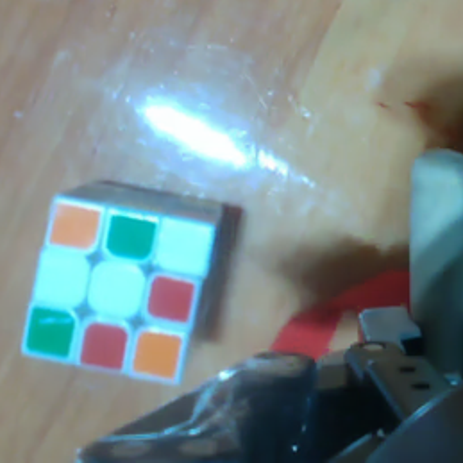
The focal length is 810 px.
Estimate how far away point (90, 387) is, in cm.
32.9
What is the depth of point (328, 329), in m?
0.319
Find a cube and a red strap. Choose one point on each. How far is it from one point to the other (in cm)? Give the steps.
Cube: pixel (133, 236), depth ≈ 27.0 cm
Red strap: pixel (304, 338), depth ≈ 31.8 cm
Difference in the image plane ≈ 7.3 cm
Depth difference = 31.8 − 27.0 = 4.8 cm
Straight-line distance = √(difference in the image plane² + depth difference²) = √(7.3² + 4.8²) = 8.7 cm
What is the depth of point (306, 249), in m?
0.327
